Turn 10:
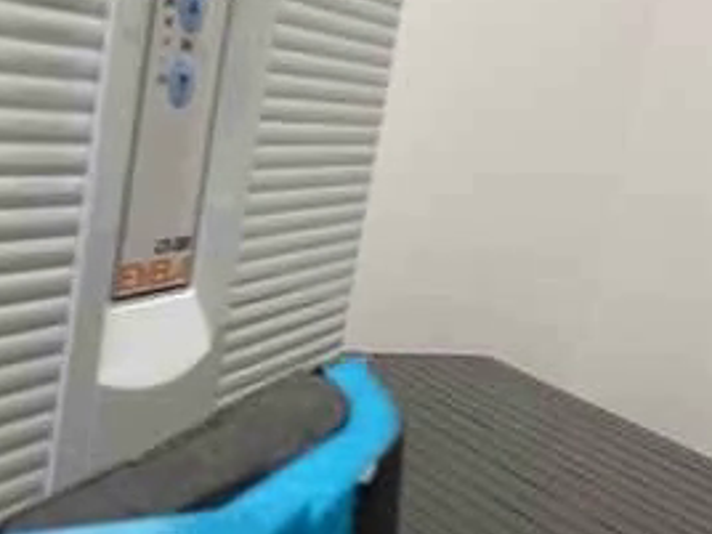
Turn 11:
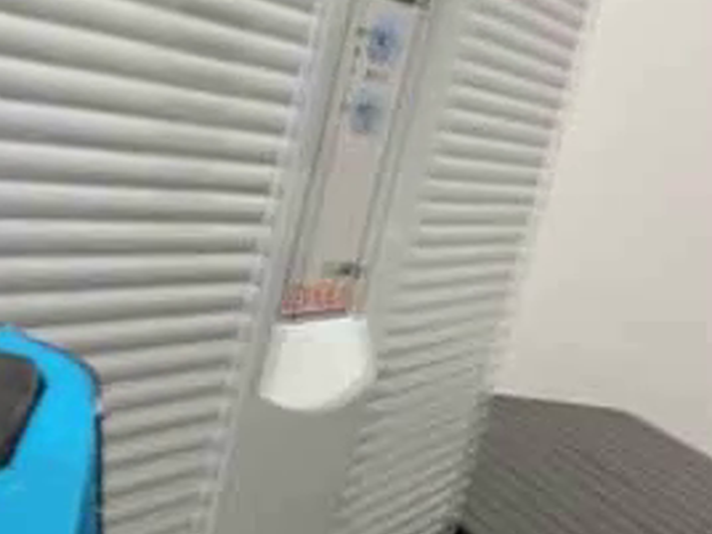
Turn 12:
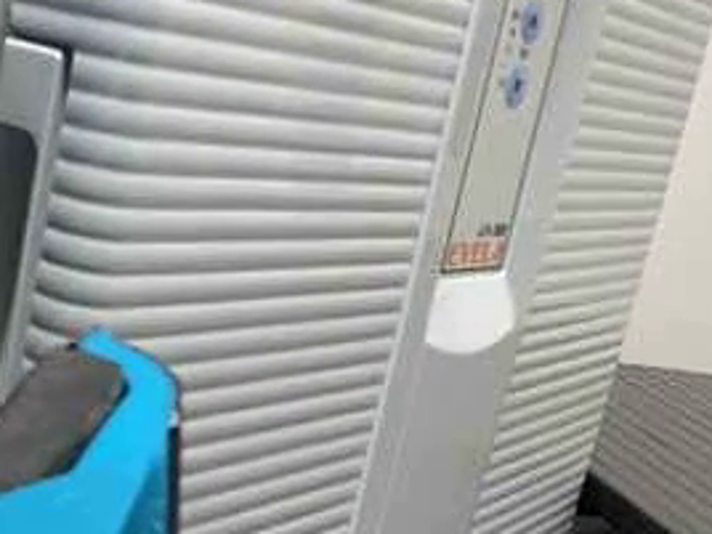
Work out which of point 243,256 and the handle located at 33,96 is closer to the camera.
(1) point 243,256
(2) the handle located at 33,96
(2) the handle located at 33,96
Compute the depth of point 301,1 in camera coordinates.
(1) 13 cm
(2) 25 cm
(2) 25 cm
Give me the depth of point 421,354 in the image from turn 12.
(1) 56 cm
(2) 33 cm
(2) 33 cm
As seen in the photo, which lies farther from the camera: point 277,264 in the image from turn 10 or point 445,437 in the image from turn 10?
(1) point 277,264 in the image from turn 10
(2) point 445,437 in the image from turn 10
(2) point 445,437 in the image from turn 10
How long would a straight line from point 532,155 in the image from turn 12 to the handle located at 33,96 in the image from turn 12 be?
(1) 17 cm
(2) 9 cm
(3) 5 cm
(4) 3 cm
(1) 17 cm
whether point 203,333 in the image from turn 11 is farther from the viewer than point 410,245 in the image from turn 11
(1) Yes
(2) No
(2) No
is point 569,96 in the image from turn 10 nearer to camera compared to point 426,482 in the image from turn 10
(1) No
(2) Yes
(1) No
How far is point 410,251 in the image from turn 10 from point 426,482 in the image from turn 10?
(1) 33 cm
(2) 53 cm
(1) 33 cm
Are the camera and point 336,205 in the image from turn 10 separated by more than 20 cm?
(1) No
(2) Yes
(2) Yes
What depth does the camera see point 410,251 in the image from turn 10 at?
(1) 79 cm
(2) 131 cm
(1) 79 cm
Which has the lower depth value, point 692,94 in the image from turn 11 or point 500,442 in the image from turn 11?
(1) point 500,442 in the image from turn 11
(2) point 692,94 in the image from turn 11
(1) point 500,442 in the image from turn 11
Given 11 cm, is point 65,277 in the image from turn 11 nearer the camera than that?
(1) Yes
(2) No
(2) No
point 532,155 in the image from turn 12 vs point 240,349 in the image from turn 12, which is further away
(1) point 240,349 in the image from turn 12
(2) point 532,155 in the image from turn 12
(2) point 532,155 in the image from turn 12
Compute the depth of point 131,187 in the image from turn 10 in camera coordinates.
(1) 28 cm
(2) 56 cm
(1) 28 cm
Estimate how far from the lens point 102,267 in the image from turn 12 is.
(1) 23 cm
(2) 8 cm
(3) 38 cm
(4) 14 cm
(1) 23 cm
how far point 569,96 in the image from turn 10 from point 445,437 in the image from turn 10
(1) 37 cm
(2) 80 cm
(1) 37 cm
